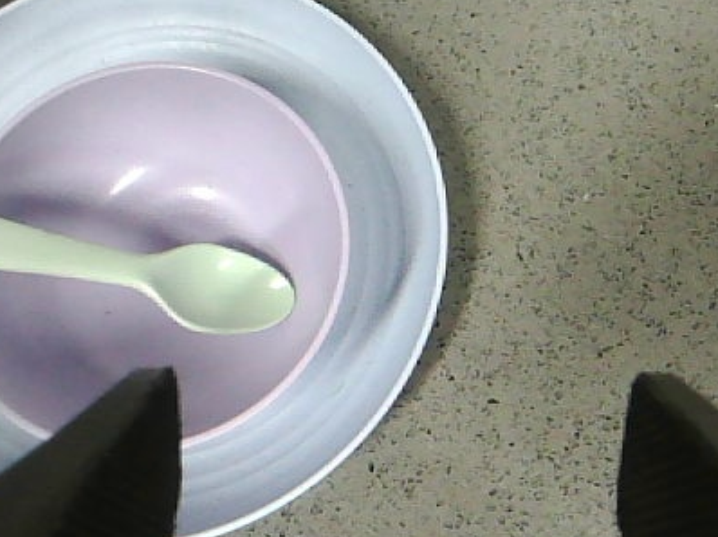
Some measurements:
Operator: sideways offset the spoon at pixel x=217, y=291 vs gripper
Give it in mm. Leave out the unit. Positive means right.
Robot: -69
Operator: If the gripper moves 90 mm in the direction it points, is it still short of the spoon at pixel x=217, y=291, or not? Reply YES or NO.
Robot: YES
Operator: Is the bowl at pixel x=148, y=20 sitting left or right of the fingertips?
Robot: left
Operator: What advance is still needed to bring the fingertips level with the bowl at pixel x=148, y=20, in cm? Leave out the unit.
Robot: 28.0
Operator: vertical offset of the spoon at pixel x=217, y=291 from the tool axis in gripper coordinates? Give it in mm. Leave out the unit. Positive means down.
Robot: 77
